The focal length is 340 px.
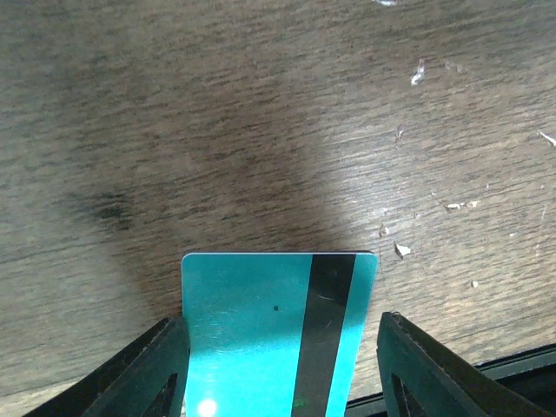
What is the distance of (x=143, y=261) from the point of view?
8.6 centimetres

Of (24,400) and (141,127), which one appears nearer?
(141,127)

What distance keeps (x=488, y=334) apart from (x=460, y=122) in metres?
0.08

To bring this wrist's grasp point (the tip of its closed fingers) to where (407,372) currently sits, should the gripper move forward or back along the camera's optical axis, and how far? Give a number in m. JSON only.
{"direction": "back", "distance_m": 0.017}

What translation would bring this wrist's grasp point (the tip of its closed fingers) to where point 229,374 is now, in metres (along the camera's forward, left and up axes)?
(0.009, 0.017, -0.016)

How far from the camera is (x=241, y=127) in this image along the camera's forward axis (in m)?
0.08

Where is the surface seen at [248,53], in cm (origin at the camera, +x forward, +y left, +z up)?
(7.2, 0.7, 3.4)

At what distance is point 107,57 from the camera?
0.223ft

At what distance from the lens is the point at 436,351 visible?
69 millimetres

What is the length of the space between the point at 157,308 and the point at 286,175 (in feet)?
0.16

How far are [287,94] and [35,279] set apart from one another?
0.08m

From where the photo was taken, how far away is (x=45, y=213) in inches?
3.05

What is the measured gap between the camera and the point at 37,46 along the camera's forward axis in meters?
0.07

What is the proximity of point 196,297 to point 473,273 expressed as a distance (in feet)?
0.28

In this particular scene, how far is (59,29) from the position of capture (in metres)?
0.07

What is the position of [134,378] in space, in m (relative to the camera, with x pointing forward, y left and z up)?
(0.065, 0.029, -0.032)

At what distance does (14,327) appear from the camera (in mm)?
87

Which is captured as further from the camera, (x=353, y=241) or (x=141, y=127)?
(x=353, y=241)

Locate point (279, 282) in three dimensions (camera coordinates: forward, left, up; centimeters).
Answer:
(9.4, 0.1, -2.0)

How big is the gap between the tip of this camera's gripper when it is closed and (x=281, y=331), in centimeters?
0.6

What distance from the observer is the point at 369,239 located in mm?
95

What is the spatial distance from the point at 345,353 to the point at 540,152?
0.08 meters

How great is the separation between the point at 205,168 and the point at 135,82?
0.02m

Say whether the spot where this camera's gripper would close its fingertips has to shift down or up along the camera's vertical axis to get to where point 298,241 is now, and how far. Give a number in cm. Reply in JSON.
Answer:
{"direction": "up", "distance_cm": 2.7}

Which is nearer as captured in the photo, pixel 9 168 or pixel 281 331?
pixel 9 168
